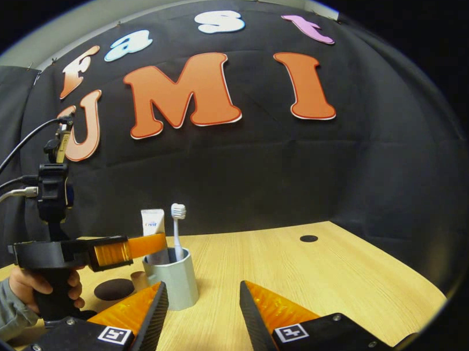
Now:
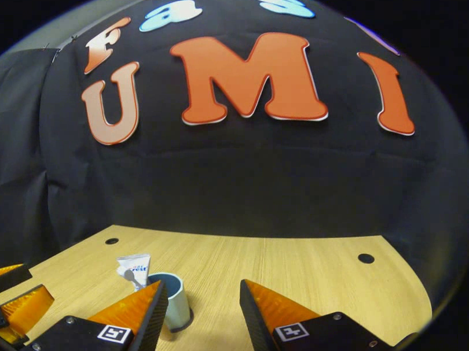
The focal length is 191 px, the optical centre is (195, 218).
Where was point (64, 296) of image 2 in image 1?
hidden
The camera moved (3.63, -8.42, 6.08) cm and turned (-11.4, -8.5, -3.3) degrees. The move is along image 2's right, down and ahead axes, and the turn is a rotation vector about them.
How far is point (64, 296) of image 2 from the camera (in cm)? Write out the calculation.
Same point in image 1: hidden, so can't triangulate
Estimated depth ≈ 32.3 cm
